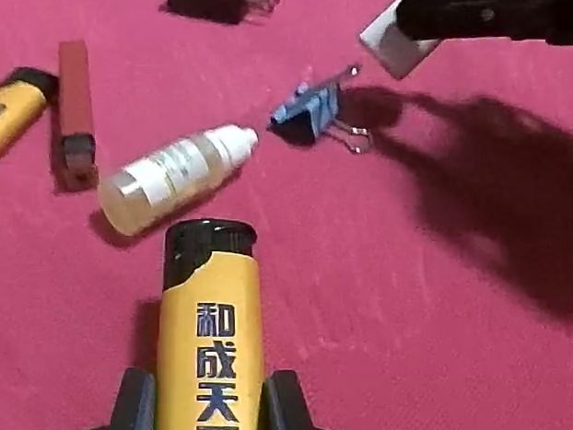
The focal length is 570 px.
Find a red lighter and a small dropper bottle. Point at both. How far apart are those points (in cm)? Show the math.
Red lighter: pixel (74, 113), depth ≈ 19.9 cm
Small dropper bottle: pixel (173, 178), depth ≈ 18.1 cm
Difference in the image plane ≈ 4.6 cm
Depth difference = 19.9 − 18.1 = 1.8 cm
Total distance = √(difference in the image plane² + depth difference²) = √(4.6² + 1.8²) = 4.9 cm
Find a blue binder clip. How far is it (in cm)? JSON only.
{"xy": [311, 109], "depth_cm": 21.6}
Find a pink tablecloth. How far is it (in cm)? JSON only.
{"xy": [491, 389], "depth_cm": 15.6}
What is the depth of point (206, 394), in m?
0.115
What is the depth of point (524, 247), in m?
0.195
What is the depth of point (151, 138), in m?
0.218
